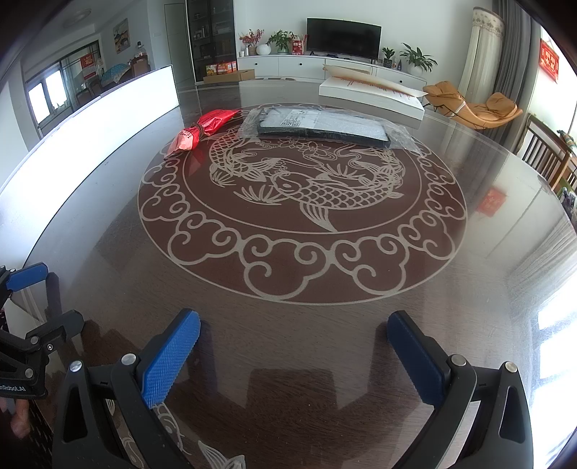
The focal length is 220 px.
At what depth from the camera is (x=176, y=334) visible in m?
0.08

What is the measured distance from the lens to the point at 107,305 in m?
0.12

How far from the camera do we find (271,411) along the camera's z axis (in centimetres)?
8.8

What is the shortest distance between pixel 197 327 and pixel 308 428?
0.08 m

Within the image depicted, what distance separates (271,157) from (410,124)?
26.5 cm

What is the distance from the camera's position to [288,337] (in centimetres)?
11.1

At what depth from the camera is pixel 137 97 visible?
255 mm

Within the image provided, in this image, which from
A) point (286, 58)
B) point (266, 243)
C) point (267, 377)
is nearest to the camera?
point (267, 377)

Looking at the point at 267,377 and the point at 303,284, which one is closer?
the point at 267,377

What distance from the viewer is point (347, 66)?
1894 millimetres

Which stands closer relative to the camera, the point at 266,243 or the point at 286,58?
the point at 266,243

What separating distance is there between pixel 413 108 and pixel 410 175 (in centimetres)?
24.1

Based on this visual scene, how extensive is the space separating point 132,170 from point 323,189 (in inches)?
9.22

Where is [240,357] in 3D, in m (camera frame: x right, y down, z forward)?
(-0.027, 0.057, 0.104)

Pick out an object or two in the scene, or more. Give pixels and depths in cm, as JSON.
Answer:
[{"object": "flat white box", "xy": [371, 94], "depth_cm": 32.4}]

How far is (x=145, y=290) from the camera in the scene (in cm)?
12.4

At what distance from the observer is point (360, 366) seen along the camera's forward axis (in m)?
0.10

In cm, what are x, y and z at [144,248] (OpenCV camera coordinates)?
(-11.3, 0.0, 14.4)
